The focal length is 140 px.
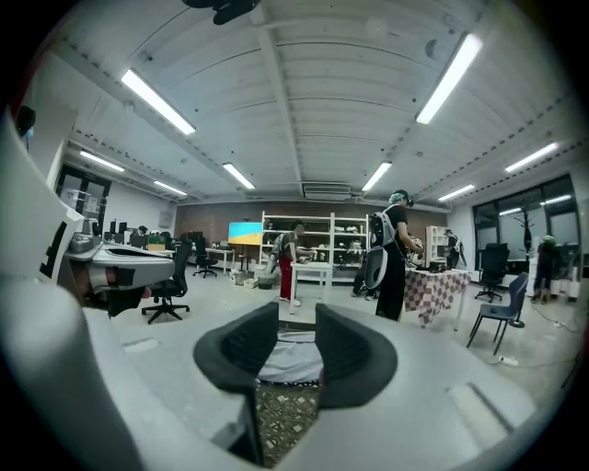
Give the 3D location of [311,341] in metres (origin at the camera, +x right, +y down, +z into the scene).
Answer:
(0.064, 0.431, 0.476)

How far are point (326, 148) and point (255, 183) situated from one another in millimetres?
2541

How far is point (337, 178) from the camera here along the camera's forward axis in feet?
11.896

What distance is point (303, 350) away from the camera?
1.389 ft

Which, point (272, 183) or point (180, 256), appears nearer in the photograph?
point (180, 256)

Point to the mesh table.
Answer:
(436,292)

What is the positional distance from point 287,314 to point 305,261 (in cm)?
86.7

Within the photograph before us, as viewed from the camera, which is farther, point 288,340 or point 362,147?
point 362,147

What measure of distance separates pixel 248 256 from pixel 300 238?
178.8 cm

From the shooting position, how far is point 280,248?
8.044 feet

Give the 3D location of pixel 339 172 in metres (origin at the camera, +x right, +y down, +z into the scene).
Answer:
(1.108, -1.598, 3.275)

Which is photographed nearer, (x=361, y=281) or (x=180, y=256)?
(x=180, y=256)

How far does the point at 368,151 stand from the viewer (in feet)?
7.548

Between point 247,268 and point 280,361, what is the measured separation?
4253 millimetres

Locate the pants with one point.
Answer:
(289, 365)

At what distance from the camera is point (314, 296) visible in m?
2.789

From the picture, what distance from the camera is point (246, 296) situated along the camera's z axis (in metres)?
2.486

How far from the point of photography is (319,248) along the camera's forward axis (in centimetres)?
382.2

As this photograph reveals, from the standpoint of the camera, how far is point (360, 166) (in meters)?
2.867
